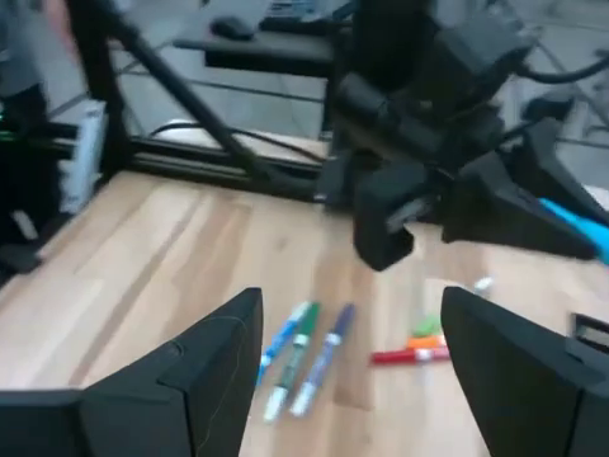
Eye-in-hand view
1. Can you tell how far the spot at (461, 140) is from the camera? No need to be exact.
0.24 m.
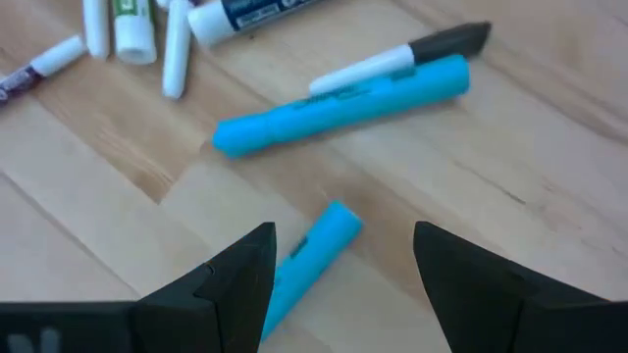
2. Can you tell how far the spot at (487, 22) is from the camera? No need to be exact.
0.15 m.
